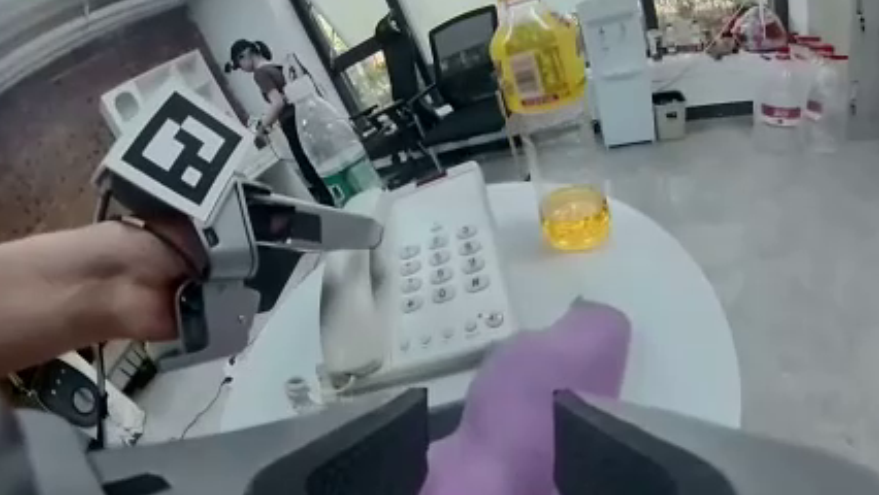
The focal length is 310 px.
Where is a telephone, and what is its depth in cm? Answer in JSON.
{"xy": [417, 306], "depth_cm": 24.9}
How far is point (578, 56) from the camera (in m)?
0.19
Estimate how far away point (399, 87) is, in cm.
191.5
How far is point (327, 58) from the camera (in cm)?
243.6
